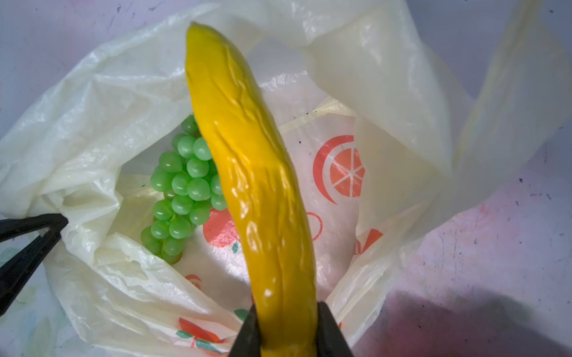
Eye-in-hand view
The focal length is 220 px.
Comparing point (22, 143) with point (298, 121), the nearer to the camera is point (22, 143).
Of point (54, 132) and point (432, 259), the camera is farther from point (432, 259).
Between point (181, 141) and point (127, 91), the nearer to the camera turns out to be point (127, 91).
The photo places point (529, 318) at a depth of 203 millimeters.
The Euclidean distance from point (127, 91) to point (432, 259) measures 270 millimeters.
